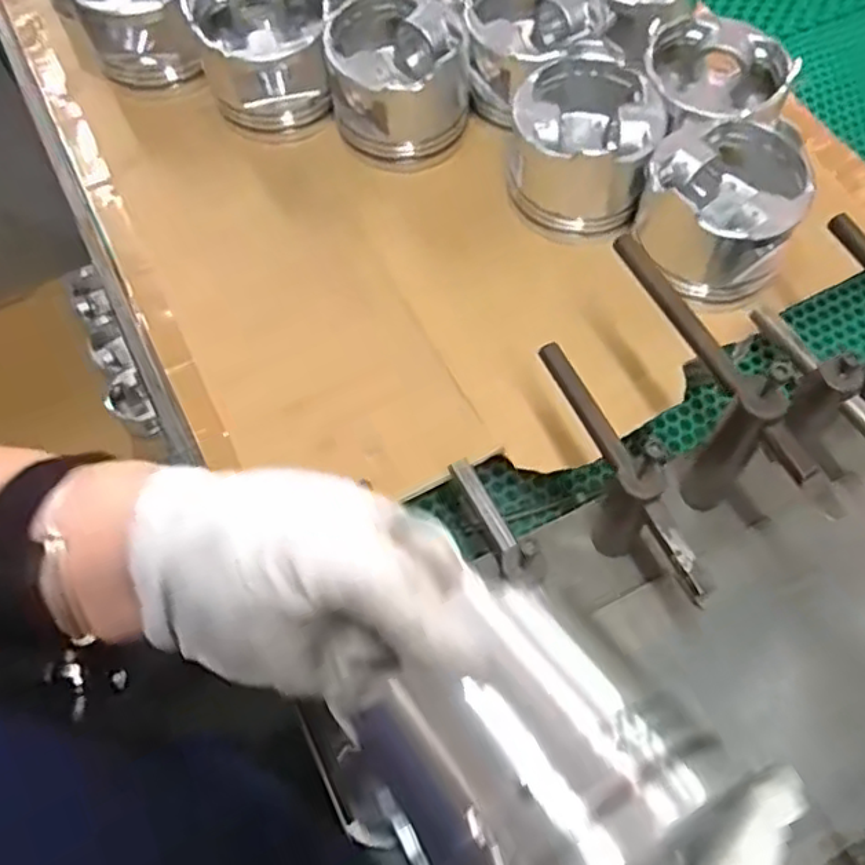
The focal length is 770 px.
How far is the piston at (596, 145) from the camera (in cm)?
54.0
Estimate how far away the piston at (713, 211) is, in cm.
52.6
